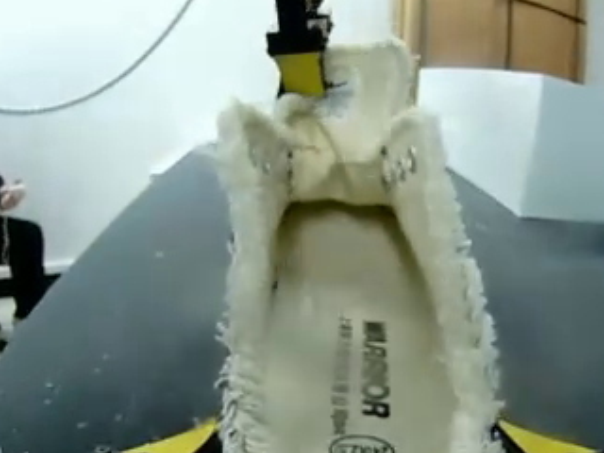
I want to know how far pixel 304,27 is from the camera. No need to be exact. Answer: 17 cm
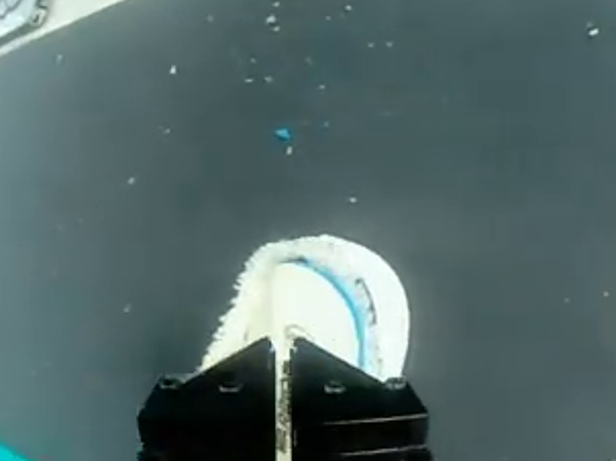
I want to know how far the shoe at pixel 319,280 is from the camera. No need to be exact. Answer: 17 cm
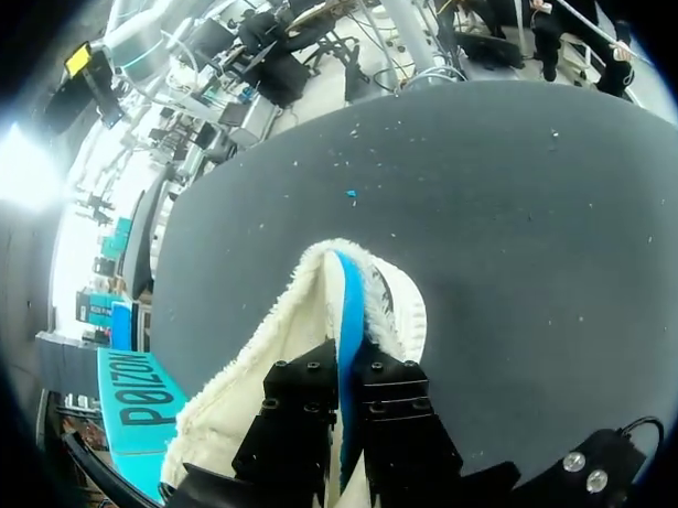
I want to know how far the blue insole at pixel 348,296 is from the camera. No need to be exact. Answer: 10 cm
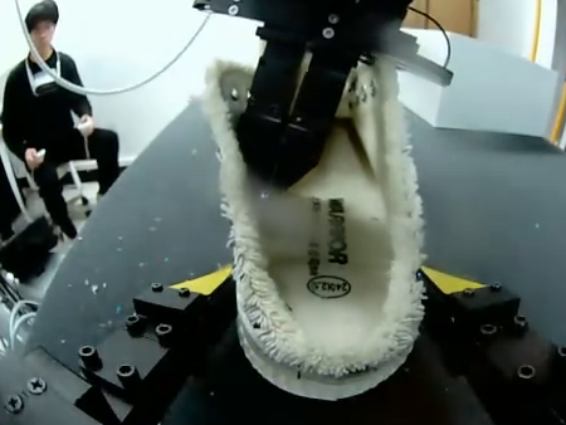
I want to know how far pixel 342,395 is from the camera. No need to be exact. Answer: 7 cm
